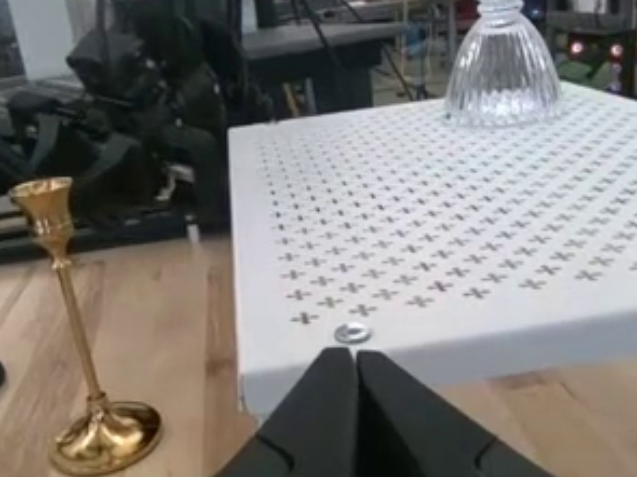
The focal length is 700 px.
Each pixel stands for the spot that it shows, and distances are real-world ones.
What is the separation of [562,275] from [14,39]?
12.053 feet

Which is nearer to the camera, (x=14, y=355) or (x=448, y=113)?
(x=448, y=113)

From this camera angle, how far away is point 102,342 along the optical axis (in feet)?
1.801

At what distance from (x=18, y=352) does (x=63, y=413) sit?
11.7 centimetres

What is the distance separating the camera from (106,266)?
0.707m

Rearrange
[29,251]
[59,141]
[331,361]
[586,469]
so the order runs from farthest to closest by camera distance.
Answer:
[29,251], [59,141], [586,469], [331,361]

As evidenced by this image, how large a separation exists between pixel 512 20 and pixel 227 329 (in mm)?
301

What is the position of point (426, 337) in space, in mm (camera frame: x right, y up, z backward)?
(26, -24, -172)

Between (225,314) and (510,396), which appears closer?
(510,396)

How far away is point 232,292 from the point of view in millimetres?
611

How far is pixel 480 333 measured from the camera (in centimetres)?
17.2

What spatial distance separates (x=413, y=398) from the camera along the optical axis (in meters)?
0.083

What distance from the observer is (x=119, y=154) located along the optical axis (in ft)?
1.684

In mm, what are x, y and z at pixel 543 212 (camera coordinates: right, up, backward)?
(79, 9, -250)

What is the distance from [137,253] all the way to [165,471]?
378 millimetres

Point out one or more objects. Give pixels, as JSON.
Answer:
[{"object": "glass holder", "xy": [499, 42]}]

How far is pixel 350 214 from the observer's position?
272 mm

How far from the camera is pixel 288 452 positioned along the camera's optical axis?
0.069 metres
